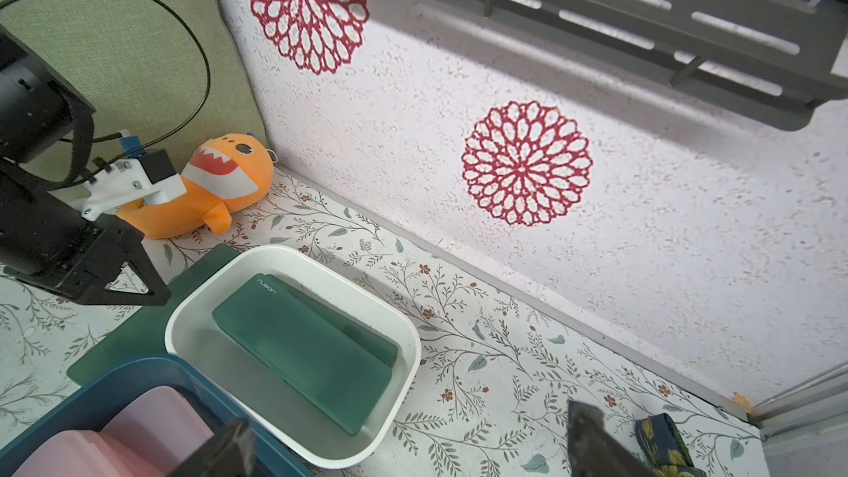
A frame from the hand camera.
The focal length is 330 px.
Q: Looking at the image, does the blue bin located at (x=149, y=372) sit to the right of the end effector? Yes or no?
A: No
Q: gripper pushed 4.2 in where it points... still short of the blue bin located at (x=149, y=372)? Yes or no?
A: Yes
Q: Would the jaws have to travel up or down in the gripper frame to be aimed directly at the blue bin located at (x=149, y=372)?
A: Down
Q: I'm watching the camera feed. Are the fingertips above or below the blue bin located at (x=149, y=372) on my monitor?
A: Below
